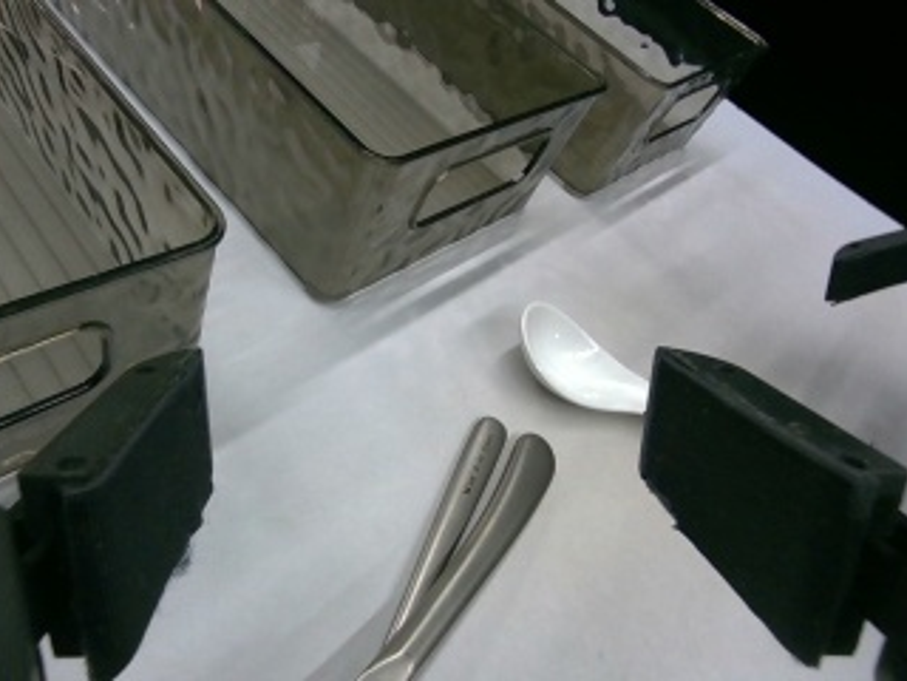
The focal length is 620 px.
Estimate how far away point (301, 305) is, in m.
0.250
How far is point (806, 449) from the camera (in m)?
0.068
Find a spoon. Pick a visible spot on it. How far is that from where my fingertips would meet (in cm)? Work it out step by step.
Where the fingertips would meet: pixel (432, 382), depth ≈ 11.4 cm
Spoon: pixel (576, 370), depth ≈ 27.1 cm
Ahead = object depth − fingertip depth = 27.1 − 11.4 = 15.7 cm
Right of the fingertips ≈ 7.7 cm
Down from the fingertips ≈ 0.5 cm
Total distance = √(ahead² + right² + down²) = √(15.7² + 7.7² + 0.5²) = 17.5 cm
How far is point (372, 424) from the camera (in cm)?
22.8
